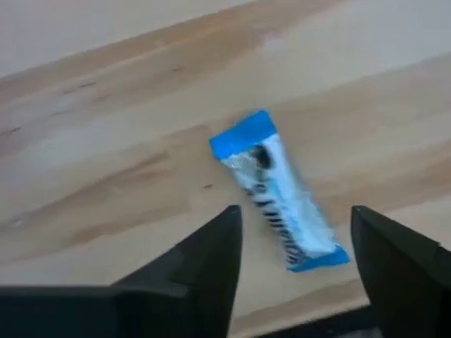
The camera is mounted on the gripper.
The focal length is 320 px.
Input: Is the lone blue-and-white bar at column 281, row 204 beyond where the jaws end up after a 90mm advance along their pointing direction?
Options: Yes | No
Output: No
